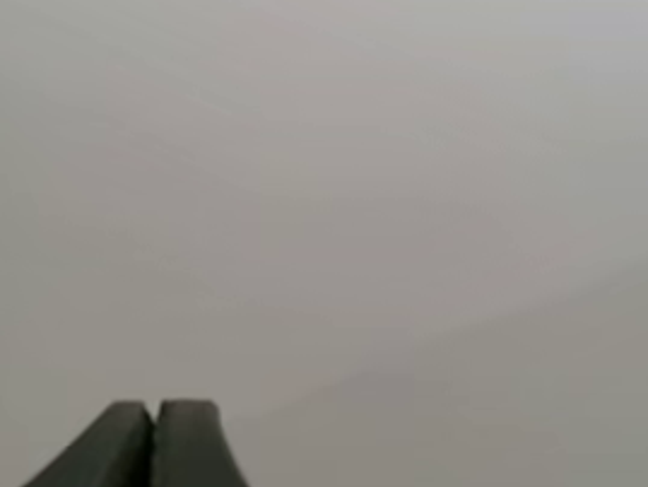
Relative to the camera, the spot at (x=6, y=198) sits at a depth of 0.43 m.
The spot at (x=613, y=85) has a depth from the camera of 0.44 m.
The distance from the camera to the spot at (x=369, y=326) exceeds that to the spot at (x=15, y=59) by 0.06 m.
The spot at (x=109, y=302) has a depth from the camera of 0.45 m.
